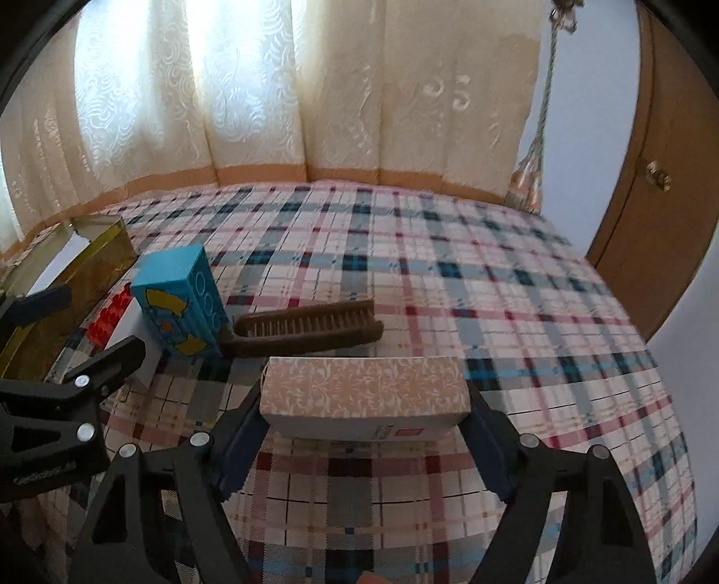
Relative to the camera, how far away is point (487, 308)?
205 millimetres

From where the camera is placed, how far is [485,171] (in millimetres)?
343

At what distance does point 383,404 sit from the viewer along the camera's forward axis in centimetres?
9.2

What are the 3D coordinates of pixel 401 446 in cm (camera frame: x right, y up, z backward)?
(2.0, -7.0, -12.7)

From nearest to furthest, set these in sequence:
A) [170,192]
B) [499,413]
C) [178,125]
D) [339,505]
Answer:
1. [499,413]
2. [339,505]
3. [178,125]
4. [170,192]

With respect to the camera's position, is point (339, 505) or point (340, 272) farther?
point (340, 272)

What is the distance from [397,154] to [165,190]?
0.383 metres

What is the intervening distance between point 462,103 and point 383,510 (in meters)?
0.411

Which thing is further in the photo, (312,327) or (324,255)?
(324,255)

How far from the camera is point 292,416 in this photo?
0.285ft

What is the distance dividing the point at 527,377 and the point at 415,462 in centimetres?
9.8

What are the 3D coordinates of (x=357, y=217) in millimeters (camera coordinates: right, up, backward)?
(-5, 101, -292)

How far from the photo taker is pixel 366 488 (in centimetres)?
11.0

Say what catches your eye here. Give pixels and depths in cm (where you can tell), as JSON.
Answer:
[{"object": "peach patterned box", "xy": [365, 392], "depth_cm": 9.5}, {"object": "blue block", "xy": [180, 301], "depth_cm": 11.9}, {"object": "plaid bed cover", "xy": [494, 292], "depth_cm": 22.0}, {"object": "wooden door", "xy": [665, 157]}]

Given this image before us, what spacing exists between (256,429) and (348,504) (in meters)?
0.060

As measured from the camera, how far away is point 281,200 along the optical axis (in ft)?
1.046

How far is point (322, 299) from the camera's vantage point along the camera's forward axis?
198 mm

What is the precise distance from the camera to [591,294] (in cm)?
23.7
